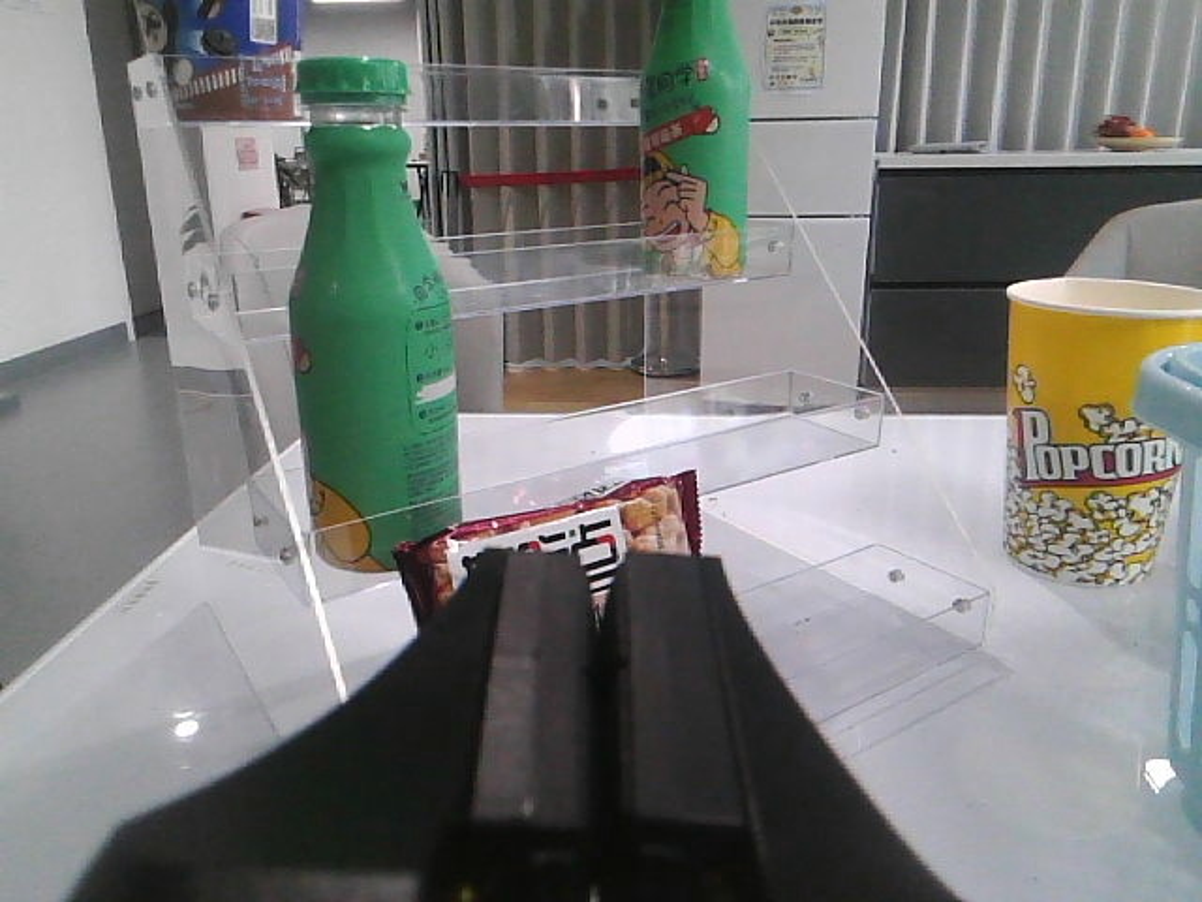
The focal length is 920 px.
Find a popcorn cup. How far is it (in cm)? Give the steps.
Pixel: (1095, 423)
Edge pixels: (1099, 583), (1104, 279)
Apparent size = sqrt((1104 - 1099)**2 + (583 - 279)**2) = 304 px
True size ~ 19.6 cm
Depth = focal length * true size / apparent size = 920 * 19.6 / 304 = 59.3 cm
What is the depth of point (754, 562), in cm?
61.5
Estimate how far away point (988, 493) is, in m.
0.727
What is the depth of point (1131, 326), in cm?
51.3
